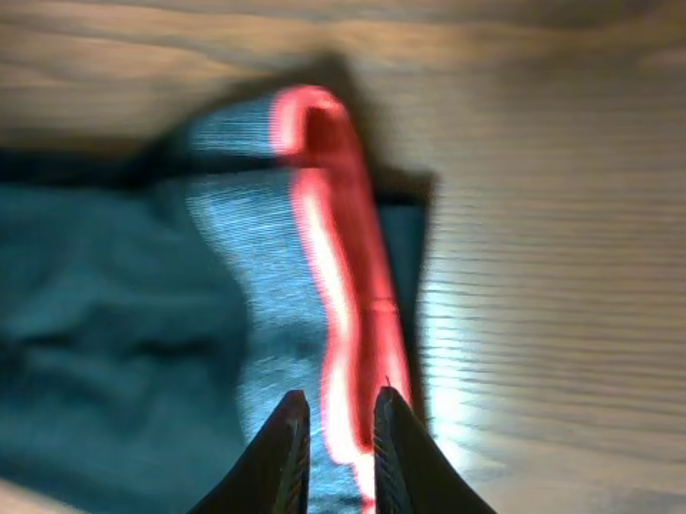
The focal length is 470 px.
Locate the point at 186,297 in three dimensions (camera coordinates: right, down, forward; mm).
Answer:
(-77, 20, 227)

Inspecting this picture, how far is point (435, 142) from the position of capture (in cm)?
18.8

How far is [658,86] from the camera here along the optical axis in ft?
0.543

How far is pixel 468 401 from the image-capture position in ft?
0.715

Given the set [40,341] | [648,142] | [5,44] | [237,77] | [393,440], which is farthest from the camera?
[40,341]

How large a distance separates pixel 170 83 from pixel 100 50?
0.123ft

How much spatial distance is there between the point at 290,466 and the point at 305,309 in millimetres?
115

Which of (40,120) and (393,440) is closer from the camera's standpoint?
(393,440)

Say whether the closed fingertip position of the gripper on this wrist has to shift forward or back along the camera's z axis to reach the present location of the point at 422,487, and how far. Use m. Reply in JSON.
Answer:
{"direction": "back", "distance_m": 0.034}

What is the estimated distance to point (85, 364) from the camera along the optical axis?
10.11 inches

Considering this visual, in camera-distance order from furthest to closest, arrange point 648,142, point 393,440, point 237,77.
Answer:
1. point 237,77
2. point 648,142
3. point 393,440

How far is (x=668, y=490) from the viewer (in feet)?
0.681

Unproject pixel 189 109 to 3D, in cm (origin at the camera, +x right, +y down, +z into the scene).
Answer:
(-6.9, -6.7, 20.8)

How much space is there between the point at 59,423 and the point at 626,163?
0.315 meters

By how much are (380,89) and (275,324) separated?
107 mm

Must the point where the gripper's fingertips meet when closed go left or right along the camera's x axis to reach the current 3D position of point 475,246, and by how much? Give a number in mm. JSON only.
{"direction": "right", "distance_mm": 57}

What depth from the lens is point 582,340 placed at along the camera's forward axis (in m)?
0.198

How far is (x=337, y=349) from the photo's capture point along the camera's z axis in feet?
0.596

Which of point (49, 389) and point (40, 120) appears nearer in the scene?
point (40, 120)

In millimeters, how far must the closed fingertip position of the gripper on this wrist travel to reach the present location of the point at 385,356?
100

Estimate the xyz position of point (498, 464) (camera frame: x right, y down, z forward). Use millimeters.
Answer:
(75, 100, 224)

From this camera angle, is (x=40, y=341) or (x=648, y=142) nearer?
(x=648, y=142)

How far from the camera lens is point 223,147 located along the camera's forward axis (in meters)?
0.183

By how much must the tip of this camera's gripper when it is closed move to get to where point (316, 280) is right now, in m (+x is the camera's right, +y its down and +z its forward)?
(-0.009, -0.025, 0.085)

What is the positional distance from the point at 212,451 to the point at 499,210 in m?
0.187

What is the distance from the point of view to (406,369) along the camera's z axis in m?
0.220

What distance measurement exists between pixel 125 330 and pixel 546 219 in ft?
0.699
